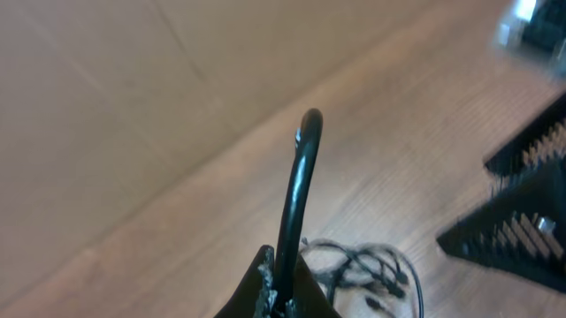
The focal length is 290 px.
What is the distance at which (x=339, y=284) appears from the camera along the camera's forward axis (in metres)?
0.440

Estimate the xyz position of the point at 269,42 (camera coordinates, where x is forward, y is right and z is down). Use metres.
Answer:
(0.531, -0.027, -0.216)

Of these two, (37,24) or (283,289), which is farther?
(37,24)

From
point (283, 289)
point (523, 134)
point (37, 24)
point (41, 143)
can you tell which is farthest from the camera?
point (41, 143)

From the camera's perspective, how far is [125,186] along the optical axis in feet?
1.805

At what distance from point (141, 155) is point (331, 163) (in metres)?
0.353

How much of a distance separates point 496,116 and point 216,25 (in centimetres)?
52.0

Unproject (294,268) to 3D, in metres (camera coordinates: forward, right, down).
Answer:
(0.075, 0.003, 0.028)

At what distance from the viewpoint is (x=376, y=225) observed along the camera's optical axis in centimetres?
47.2

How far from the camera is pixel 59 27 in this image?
0.348 meters

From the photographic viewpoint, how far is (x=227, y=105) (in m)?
0.570

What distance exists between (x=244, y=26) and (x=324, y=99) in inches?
9.41

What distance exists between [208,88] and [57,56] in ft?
0.714

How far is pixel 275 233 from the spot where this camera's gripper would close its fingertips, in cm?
42.2

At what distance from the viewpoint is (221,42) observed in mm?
478

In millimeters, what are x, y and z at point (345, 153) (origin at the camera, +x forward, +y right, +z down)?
(557, 118, -12)

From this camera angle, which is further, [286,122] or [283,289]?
[286,122]

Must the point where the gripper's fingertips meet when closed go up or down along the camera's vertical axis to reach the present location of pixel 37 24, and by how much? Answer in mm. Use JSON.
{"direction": "up", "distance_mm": 193}

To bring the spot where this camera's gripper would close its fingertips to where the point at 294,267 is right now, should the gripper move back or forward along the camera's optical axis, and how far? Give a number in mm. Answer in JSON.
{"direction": "back", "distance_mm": 20}

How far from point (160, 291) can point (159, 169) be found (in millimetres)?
227

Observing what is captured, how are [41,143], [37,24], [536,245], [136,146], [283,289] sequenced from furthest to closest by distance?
[136,146], [41,143], [37,24], [536,245], [283,289]

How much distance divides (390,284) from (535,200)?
35.3 centimetres

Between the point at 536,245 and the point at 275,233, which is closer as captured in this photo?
the point at 536,245

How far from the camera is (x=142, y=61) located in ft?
1.400

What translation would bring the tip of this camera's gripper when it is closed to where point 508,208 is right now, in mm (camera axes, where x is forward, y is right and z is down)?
(34, 103, -11)

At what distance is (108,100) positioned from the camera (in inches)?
17.06

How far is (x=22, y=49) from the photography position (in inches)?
13.45
